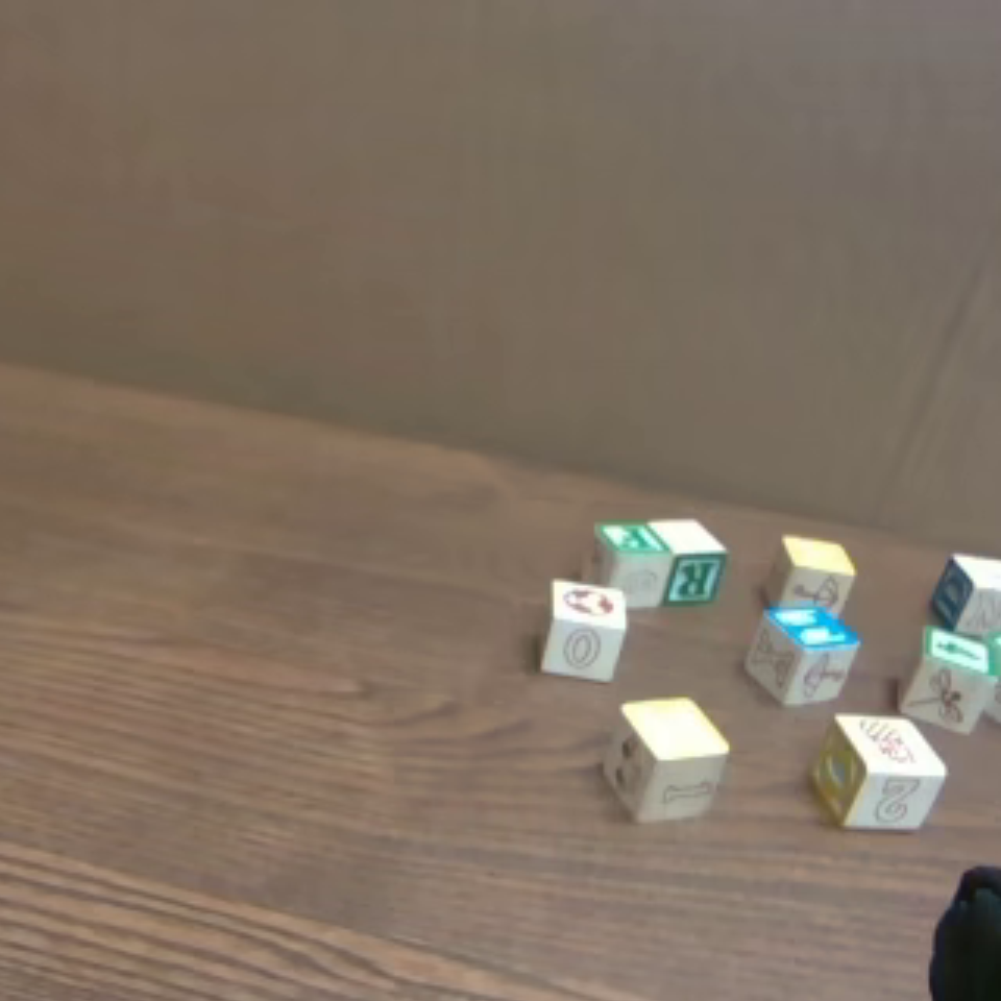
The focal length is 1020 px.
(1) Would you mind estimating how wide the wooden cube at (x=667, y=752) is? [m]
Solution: roughly 0.042m
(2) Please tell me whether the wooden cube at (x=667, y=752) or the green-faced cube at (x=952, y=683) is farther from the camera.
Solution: the green-faced cube
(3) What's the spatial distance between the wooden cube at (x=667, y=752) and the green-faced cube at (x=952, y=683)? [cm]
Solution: roughly 16.2cm
